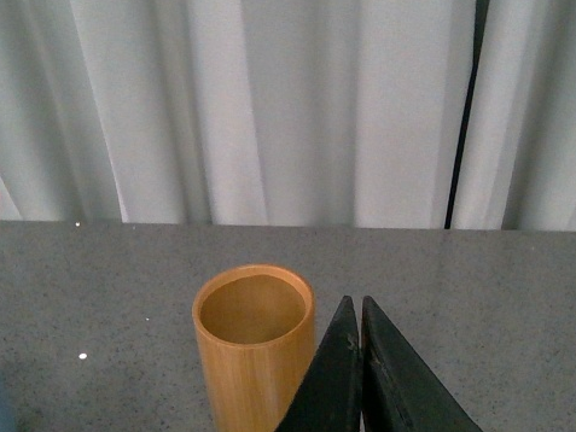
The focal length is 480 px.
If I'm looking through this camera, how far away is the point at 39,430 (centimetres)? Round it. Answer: It's roughly 40 centimetres from the lens.
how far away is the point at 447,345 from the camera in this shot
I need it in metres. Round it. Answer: Looks like 0.45 metres.
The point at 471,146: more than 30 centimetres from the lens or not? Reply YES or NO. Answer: YES
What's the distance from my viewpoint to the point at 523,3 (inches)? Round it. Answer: Roughly 18 inches.
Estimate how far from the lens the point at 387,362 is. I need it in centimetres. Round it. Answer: Approximately 8 centimetres.
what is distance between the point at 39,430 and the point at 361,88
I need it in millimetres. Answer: They're about 447 millimetres apart.
